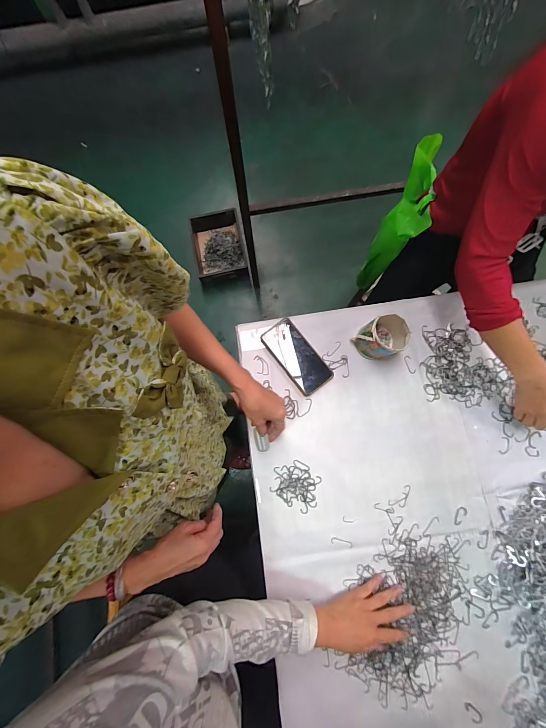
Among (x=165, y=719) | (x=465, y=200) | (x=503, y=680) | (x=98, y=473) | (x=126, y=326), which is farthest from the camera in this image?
(x=465, y=200)

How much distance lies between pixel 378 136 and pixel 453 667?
224.1cm

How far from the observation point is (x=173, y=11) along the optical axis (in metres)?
1.765

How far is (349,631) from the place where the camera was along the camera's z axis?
50.3 cm

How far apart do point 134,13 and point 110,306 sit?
2626mm

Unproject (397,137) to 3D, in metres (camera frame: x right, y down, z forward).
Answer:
(0.717, -1.307, 1.734)

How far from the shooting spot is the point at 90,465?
0.861 feet

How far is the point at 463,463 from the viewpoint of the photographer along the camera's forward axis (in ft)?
2.022

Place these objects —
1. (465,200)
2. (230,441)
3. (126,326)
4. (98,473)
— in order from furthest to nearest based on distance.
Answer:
1. (230,441)
2. (465,200)
3. (98,473)
4. (126,326)

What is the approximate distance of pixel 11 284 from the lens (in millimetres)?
177

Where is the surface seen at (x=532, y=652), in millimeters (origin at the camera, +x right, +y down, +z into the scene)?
(467, 518, 540)

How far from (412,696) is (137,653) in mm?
499

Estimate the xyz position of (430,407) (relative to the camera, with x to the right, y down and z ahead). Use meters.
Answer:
(0.336, 0.093, 0.642)

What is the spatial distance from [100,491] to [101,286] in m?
0.179

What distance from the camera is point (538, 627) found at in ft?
1.772

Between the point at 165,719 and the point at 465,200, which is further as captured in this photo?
the point at 465,200

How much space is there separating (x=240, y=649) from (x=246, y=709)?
1.294 ft

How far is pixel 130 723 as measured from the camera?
0.310 meters

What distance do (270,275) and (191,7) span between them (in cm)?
166.8

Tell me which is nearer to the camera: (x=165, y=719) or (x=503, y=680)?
(x=165, y=719)

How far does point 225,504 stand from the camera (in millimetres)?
1299

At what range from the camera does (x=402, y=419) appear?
0.636m

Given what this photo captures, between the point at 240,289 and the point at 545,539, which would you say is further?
the point at 240,289
